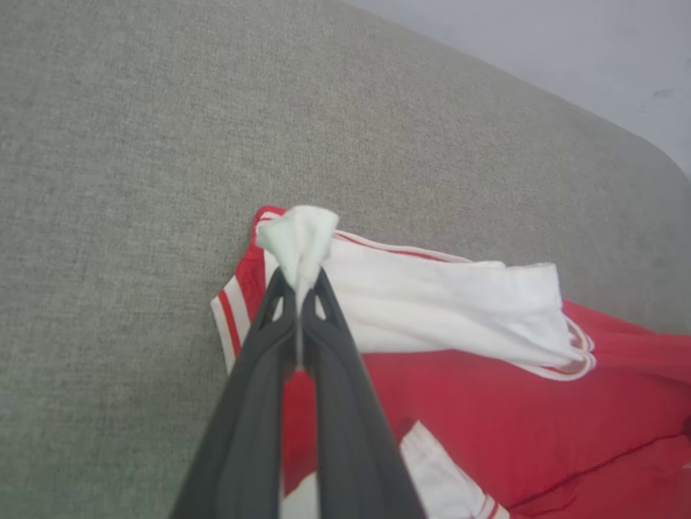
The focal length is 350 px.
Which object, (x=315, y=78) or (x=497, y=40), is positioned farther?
(x=497, y=40)

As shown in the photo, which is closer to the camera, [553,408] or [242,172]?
[242,172]

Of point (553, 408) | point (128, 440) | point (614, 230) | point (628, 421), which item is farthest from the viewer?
point (614, 230)

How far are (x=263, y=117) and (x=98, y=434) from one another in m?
0.194

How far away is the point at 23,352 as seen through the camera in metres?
0.129

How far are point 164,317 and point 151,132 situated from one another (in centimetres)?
10.5

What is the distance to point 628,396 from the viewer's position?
11.59 inches

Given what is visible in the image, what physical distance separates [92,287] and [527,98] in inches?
17.75

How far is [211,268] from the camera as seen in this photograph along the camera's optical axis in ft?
0.573

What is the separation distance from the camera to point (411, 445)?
0.578 feet

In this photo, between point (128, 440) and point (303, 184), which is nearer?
point (128, 440)

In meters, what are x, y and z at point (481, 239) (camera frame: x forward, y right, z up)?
(0.270, 0.100, 0.015)

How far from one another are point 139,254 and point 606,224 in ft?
1.343

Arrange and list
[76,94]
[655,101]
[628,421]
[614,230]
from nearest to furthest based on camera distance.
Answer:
1. [76,94]
2. [628,421]
3. [614,230]
4. [655,101]

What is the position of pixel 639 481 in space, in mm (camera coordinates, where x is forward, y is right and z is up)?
(267, 214, -162)

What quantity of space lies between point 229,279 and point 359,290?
67 mm

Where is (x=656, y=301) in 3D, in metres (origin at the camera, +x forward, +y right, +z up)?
(0.356, 0.299, -0.040)

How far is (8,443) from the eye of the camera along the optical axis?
11.9 cm

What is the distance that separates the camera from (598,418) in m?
0.271

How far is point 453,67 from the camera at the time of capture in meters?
0.357

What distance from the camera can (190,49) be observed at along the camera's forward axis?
221 mm

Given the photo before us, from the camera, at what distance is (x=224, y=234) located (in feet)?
0.603

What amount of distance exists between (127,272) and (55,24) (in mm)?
167
